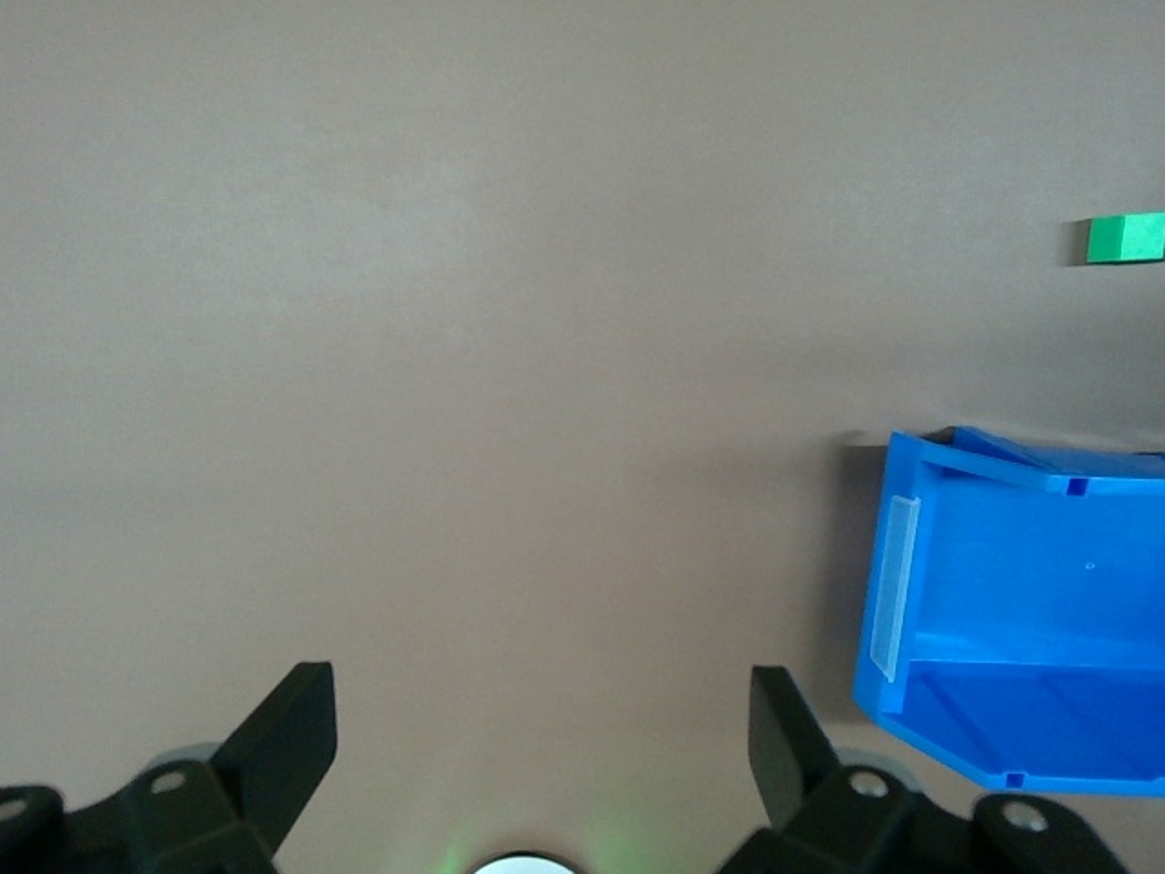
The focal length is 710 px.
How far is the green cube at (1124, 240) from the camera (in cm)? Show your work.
Physical span ≈ 3.4 cm
Endpoints: (1124, 215), (1124, 263)
Span in pixels = 263 − 215 = 48 px
Depth = focal length × physical span ÷ span in pixels = 710 × 3.4 ÷ 48 = 50.3 cm
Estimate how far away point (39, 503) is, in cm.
62.7
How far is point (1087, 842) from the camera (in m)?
0.093
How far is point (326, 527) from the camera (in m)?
0.624
